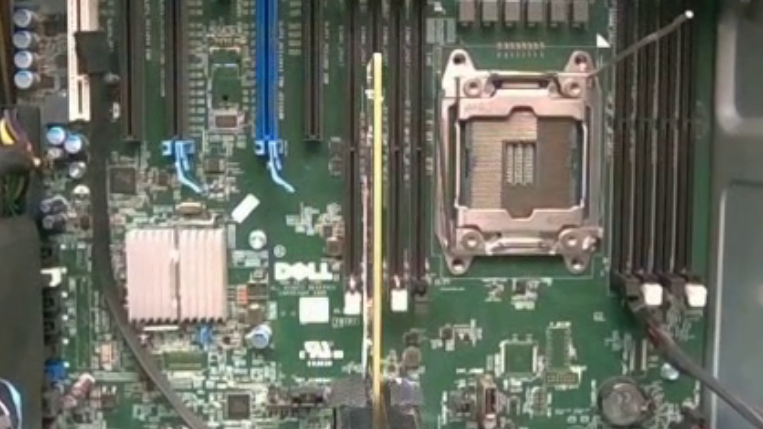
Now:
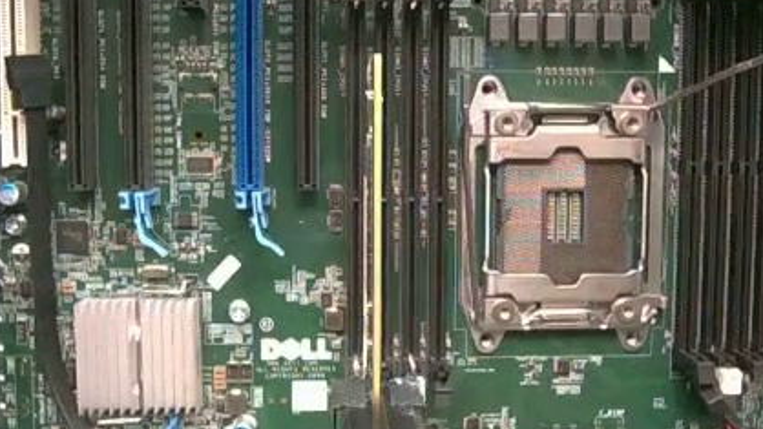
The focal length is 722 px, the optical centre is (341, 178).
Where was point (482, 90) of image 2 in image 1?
[453, 61]
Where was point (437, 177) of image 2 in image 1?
[417, 131]
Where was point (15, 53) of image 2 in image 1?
[81, 30]
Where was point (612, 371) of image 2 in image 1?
[560, 290]
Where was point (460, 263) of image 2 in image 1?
[436, 201]
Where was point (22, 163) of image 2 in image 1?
[85, 118]
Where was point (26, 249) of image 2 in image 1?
[85, 189]
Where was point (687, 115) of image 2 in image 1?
[619, 82]
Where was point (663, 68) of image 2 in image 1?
[600, 43]
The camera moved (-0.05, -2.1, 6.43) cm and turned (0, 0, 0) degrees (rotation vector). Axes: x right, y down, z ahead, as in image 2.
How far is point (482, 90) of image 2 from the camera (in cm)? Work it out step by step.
Same point in image 1: (453, 61)
Lens distortion: small
Corrected for the turn = (453, 61) rotated by (0, 0, 0) degrees = (453, 61)
Parallax in x = 453 − 482 = -29 px
Pixels from centre = 453 − 341 = 112 px
Depth = (focal length × move right − pixels from centre × move ahead) ÷ parallax = (722 × (-0.05) − 112 × 6.43) ÷ (-29) = (-36.1 − 720.16) ÷ (-29) = -756.26 ÷ (-29) = 26.1 cm
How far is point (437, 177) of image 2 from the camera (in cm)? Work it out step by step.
Same point in image 1: (417, 131)
Lens distortion: small
Corrected for the turn = (417, 131) rotated by (0, 0, 0) degrees = (417, 131)
Parallax in y = 131 − 177 = -46 px
Pixels from centre = 131 − 178 = -47 px
Depth = (focal length × move down − pixels from centre × move ahead) ÷ parallax = (722 × (-2.1) − (-47) × 6.43) ÷ (-46) = (-1516.2 − (-302.21)) ÷ (-46) = -1213.99 ÷ (-46) = 26.4 cm
